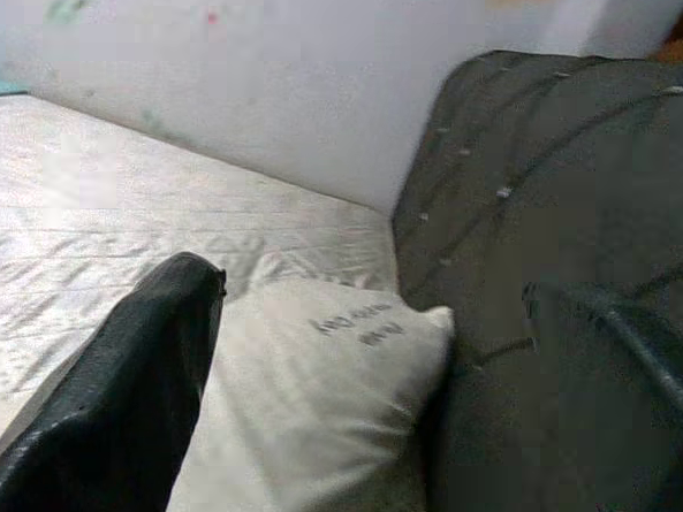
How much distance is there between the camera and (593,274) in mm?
410

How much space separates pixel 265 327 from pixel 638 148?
39.8cm

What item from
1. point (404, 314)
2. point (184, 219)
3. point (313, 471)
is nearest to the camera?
point (313, 471)

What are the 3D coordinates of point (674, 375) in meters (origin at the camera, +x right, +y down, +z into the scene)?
(0.045, 0.016, 0.064)

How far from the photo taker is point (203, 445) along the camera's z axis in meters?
0.361

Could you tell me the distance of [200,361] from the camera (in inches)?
3.50

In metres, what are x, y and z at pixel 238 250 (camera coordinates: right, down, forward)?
(-0.213, -0.012, 0.980)

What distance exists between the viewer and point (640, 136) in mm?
427

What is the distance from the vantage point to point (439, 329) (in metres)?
0.632

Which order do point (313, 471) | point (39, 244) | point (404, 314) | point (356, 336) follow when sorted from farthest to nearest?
point (39, 244) > point (404, 314) > point (356, 336) > point (313, 471)

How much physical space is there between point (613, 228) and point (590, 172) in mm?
89

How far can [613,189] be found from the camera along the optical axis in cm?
42.6

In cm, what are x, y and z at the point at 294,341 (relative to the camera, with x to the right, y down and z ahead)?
(-5.0, 9.0, 50.0)

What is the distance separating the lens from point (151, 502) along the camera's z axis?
0.072 meters

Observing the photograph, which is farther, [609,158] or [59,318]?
[59,318]

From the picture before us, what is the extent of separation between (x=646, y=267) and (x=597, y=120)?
0.720 ft

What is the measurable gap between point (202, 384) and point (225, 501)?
28.4cm

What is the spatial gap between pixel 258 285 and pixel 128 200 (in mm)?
377

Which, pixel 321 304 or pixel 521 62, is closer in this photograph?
pixel 321 304

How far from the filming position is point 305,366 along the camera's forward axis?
470 millimetres

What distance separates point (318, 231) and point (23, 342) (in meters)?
0.712

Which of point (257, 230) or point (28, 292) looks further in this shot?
point (257, 230)

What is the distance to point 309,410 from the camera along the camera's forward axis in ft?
1.392
